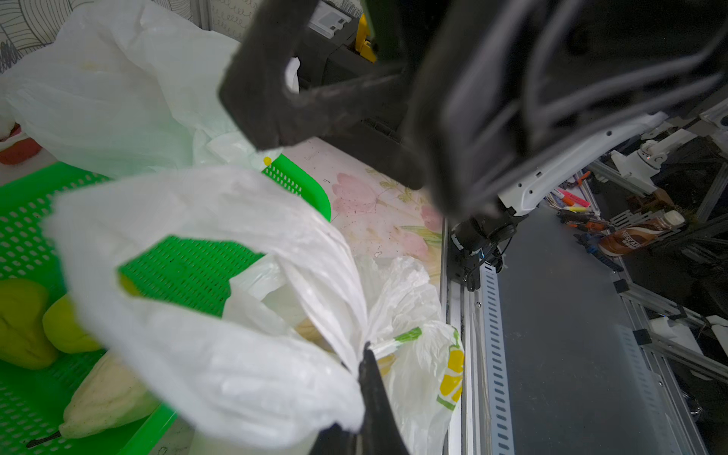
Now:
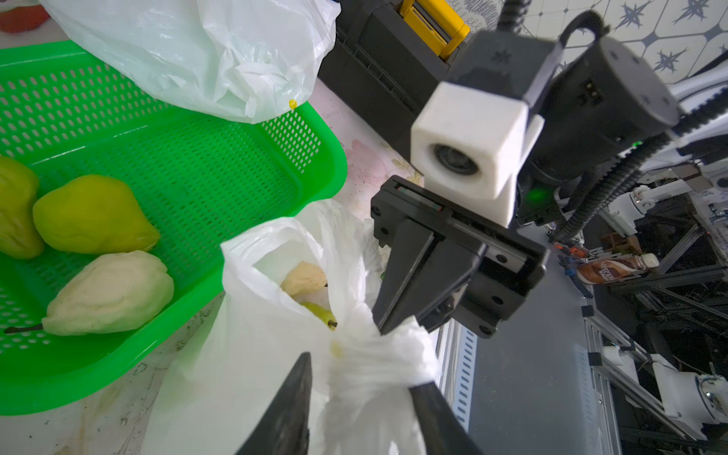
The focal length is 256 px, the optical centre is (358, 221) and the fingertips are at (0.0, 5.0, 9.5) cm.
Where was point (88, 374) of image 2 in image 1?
out of view
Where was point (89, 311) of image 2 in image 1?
[100, 409]
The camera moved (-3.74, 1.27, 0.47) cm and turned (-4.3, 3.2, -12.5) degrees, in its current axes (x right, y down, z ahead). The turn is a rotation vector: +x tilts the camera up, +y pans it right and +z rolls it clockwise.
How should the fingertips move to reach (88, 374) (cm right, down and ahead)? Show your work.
Match in image 1: out of view, so can't triangulate
Depth by eye ≈ 17.9 cm
Right of the camera ≈ -19.0 cm
Down from the camera ≈ 10.1 cm
Offset = (right, down, depth) - fingertips = (-19.0, 10.1, 17.9) - (0.0, 5.0, 9.5) = (-19.0, 5.1, 8.4) cm
Would the fingertips close on that exact spot? no
